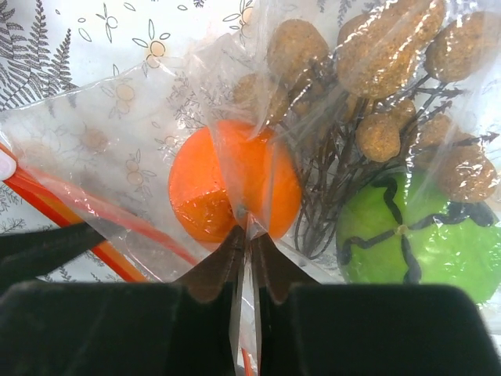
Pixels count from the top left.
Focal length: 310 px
Query: Current distance from fingertips to the green ball near column 419, row 244 (cm)?
Result: 7.7
Query: Sideways move to line up with the orange fruit near column 236, row 192, please. Report lengths in cm. Count left as positive.
Result: 0.6
Query: fingertips to the orange fruit near column 236, row 192, forward component along the gripper's pointing direction only (cm)?
Result: 1.0
